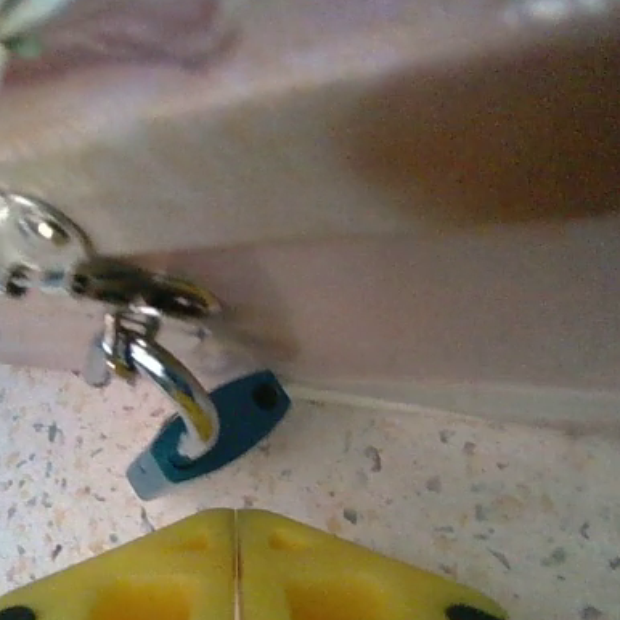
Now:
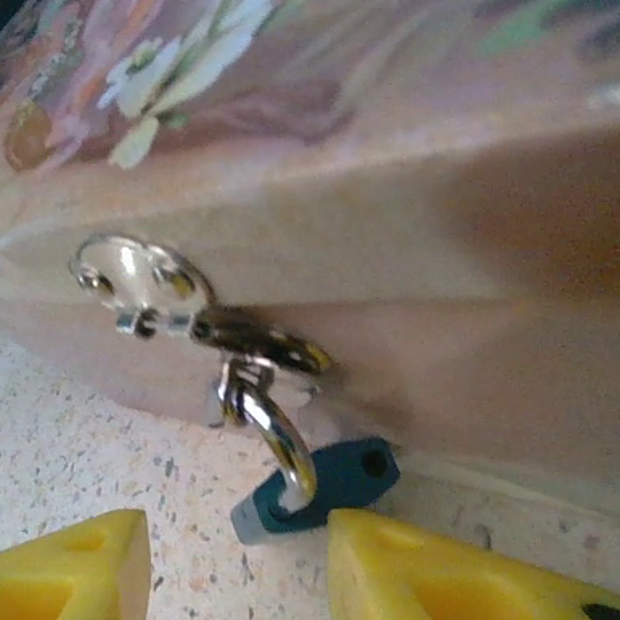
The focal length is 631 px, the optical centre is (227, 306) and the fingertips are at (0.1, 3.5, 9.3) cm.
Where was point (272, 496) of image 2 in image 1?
[171, 446]
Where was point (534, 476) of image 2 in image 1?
[417, 390]
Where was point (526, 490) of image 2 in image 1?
[409, 405]
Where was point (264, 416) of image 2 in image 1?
[156, 364]
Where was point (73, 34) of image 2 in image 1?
out of view
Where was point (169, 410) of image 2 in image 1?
[47, 368]
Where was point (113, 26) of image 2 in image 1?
out of view
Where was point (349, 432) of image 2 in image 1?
[240, 368]
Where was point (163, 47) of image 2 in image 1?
out of view
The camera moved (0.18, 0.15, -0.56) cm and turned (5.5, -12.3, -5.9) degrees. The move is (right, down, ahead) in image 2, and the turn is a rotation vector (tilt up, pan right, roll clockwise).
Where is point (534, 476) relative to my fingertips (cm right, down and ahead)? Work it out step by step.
Same point in image 1: (417, 390)
Lens distortion: small
Without the rotation = (417, 390) rotated by (-5.5, 12.3, 5.9) degrees = (569, 493)
Parallax in x = 569 − 534 = 35 px
Pixels from centre = 569 − 227 = 342 px
Depth = (focal length × move right − pixels from centre × move ahead) / parallax = (631 × 0.18 − 342 × (-0.56)) / 35 = (113.58 − (-191.52)) / 35 = 305.1 / 35 = 8.7 cm
Right of the camera = (x − centre x) × depth / focal length = (534 − 227) × 8.7 / 631 = 4.2 cm
Down from the camera = (y − centre y) × depth / focal length = (476 − 306) × 8.7 / 631 = 2.3 cm
From the fingertips = (right, down, depth) − fingertips = (4.2, 2.3, 8.7) − (0.1, 3.5, 9.3) = (4.1, -1.2, -0.6) cm
Between the fingers? maybe
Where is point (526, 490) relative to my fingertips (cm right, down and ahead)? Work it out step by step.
Same point in image 1: (409, 405)
Lens distortion: small
Without the rotation = (409, 405) rotated by (-5.5, 12.3, 5.9) degrees = (558, 508)
Parallax in x = 558 − 526 = 32 px
Pixels from centre = 558 − 227 = 331 px
Depth = (focal length × move right − pixels from centre × move ahead) / parallax = (631 × 0.18 − 331 × (-0.56)) / 32 = (113.58 − (-185.36)) / 32 = 298.94 / 32 = 9.3 cm
Right of the camera = (x − centre x) × depth / focal length = (526 − 227) × 9.3 / 631 = 4.4 cm
Down from the camera = (y − centre y) × depth / focal length = (490 − 306) × 9.3 / 631 = 2.7 cm
From the fingertips = (right, down, depth) − fingertips = (4.4, 2.7, 9.3) − (0.1, 3.5, 9.3) = (4.3, -0.8, 0.0) cm
Between the fingers? maybe
